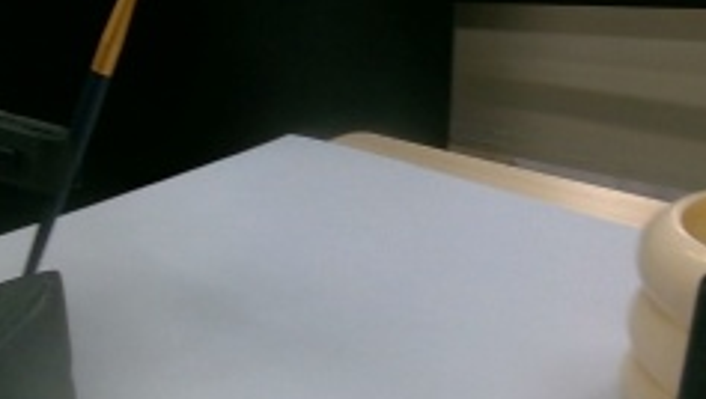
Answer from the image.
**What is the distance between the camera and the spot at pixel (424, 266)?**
1.5 feet

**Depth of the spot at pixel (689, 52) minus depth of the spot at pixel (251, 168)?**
2.6 feet

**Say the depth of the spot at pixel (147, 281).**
1.5 feet

